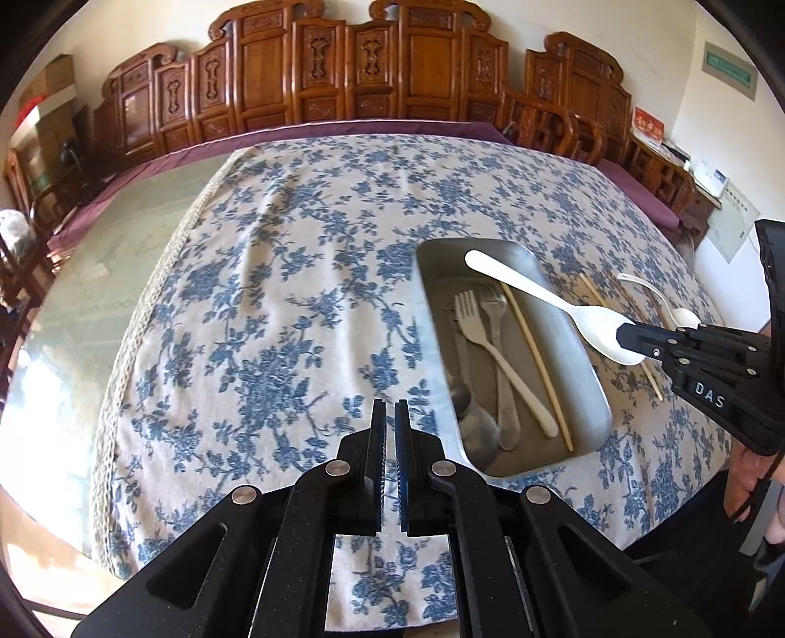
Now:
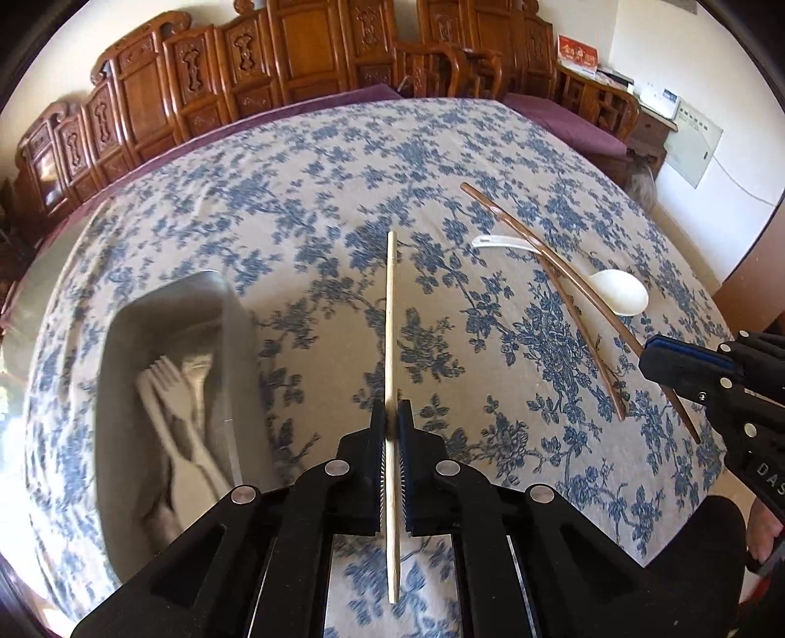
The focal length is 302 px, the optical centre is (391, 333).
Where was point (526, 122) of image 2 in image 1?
[620, 192]
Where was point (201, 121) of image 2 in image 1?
[316, 109]
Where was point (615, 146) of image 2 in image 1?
[670, 217]
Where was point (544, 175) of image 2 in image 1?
[640, 241]
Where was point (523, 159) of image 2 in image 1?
[626, 225]
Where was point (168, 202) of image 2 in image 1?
[358, 172]
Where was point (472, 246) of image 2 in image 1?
[616, 278]
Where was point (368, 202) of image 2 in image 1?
[553, 232]
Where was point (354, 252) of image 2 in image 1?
[560, 263]
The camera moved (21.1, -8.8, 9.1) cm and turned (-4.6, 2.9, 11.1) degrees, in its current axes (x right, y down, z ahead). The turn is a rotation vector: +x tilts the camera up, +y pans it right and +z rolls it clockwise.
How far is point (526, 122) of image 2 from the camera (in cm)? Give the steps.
In image 1: (620, 192)
Lens distortion: too large to triangulate
Estimated depth ≈ 46.2 cm
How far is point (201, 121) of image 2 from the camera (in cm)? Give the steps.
In image 1: (316, 109)
Lens distortion: too large to triangulate
Estimated depth ≈ 79.1 cm
